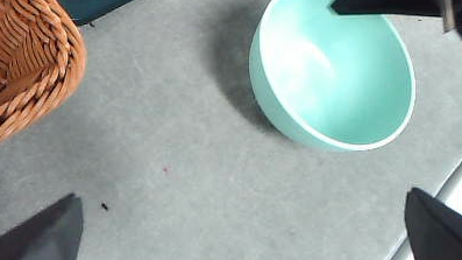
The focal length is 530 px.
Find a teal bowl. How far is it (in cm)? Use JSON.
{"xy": [332, 75], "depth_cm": 41.7}
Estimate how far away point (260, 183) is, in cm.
35.9
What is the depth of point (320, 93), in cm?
40.8
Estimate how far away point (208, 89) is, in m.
0.373
